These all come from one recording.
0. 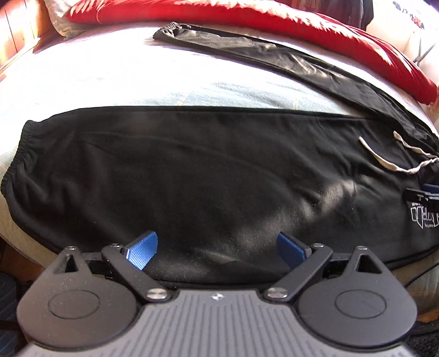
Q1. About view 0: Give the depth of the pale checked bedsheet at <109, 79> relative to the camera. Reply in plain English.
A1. The pale checked bedsheet at <109, 79> sits about 299 millimetres away.

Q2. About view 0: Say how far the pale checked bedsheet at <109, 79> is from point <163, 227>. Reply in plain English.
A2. The distance is about 301 millimetres.

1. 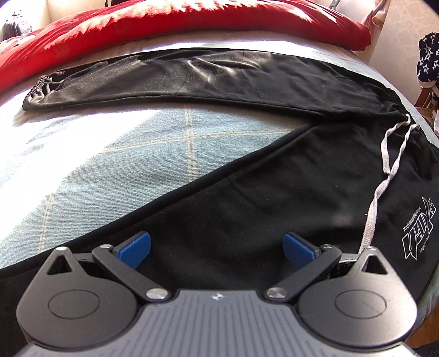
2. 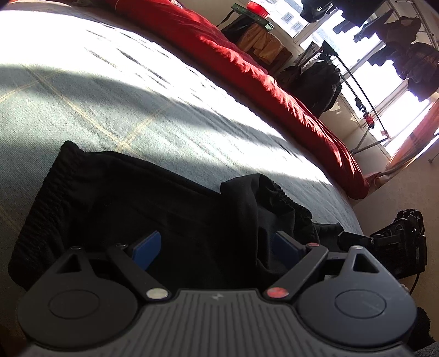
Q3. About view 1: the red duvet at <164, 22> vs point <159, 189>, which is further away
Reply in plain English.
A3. The more distant is the red duvet at <164, 22>.

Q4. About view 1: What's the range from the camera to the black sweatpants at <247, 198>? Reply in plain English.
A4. Roughly 173 millimetres from the viewpoint.

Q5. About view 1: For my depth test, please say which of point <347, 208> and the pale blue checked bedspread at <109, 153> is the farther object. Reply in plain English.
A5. Probably the pale blue checked bedspread at <109, 153>.

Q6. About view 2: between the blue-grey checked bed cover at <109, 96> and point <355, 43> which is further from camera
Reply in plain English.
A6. Looks like point <355, 43>.

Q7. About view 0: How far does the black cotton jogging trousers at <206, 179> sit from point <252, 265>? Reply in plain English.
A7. 91 millimetres

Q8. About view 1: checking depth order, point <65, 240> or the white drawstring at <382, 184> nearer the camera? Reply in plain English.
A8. Going with point <65, 240>.

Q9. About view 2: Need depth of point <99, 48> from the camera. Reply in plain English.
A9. That's 292 millimetres.

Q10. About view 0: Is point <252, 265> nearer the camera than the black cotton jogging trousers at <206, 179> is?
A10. yes

